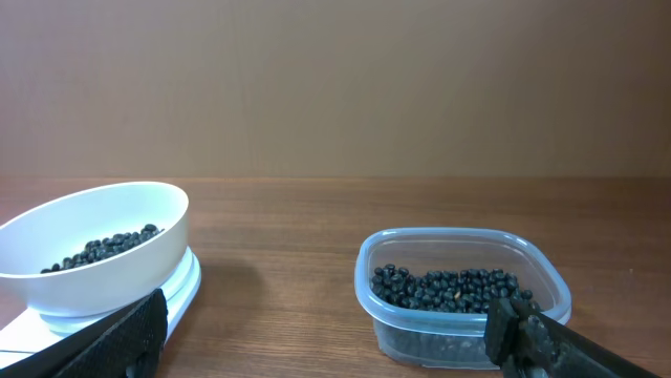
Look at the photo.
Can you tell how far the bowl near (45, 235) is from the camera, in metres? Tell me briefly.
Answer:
Around 0.344 m.
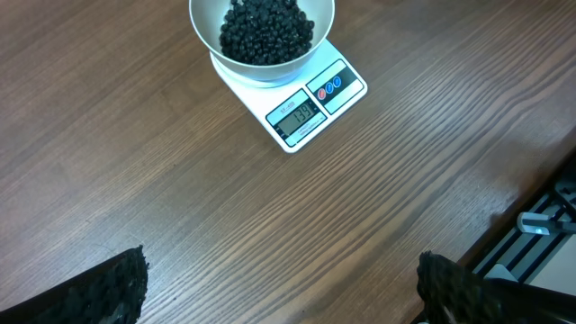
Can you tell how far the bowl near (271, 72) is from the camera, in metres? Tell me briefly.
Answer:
Around 0.335 m.
